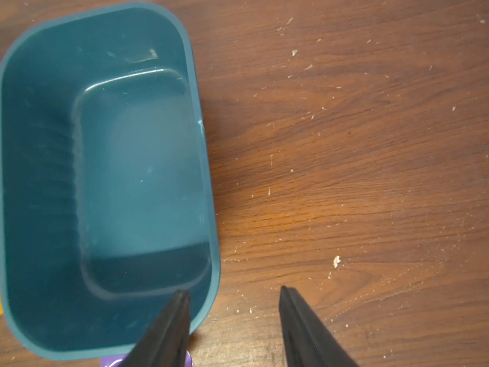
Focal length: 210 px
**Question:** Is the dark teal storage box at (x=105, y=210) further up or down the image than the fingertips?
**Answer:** up

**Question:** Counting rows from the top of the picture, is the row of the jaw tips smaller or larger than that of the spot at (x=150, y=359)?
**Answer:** smaller

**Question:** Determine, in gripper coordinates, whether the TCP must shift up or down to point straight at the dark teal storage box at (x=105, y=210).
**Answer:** down

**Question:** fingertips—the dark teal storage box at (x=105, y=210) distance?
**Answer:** 176 mm

